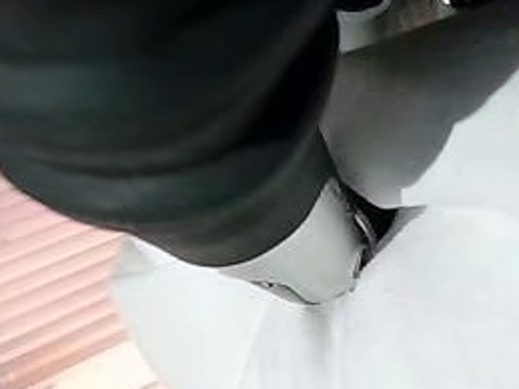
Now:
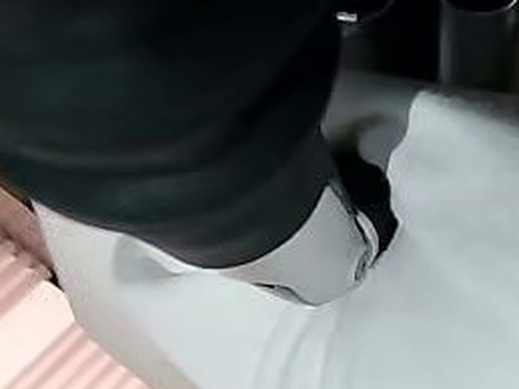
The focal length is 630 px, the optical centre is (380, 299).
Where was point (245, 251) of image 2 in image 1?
on the gripper
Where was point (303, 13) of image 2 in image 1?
on the gripper
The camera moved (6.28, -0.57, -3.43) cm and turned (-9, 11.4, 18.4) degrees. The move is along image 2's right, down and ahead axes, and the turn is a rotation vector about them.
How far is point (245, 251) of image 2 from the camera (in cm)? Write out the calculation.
Same point in image 1: it moves with the camera, so can't triangulate
Depth by eye ≈ 8.4 cm
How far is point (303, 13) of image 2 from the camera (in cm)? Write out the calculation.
Same point in image 1: it moves with the camera, so can't triangulate
Depth by eye ≈ 6.4 cm
